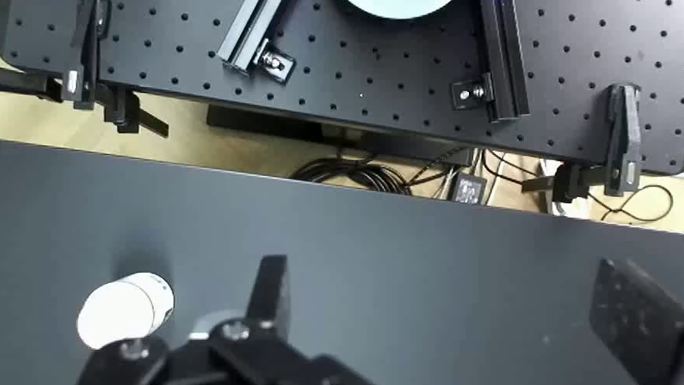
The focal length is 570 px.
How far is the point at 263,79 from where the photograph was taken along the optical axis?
54.3cm

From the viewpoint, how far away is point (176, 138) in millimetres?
1344

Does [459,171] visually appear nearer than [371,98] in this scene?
No

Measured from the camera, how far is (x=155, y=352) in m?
0.105

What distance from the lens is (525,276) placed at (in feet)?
1.807

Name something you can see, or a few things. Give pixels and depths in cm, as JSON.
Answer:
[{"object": "perforated base plate", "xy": [367, 78], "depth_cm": 54.6}]

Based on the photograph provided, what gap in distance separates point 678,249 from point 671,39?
203 mm

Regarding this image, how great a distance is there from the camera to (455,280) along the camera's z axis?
1.800 ft

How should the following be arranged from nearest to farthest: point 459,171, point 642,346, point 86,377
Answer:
1. point 86,377
2. point 642,346
3. point 459,171

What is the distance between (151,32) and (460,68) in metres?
0.296

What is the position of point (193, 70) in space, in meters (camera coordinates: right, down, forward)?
(-0.141, -0.115, 0.542)

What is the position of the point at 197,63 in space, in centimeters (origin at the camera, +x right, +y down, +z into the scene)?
(-13.7, -12.2, 54.3)

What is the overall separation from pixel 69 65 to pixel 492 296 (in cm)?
45.3

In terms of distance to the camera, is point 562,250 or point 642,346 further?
point 562,250

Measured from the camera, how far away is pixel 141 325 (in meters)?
0.462

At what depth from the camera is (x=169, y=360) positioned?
10.8cm

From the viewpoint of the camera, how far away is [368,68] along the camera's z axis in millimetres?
547

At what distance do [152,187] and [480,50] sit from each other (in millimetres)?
339
